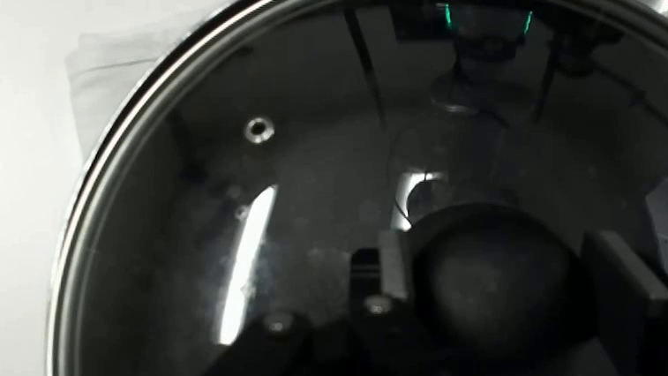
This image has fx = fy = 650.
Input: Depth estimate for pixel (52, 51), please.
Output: 331 mm or so.
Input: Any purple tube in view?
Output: No
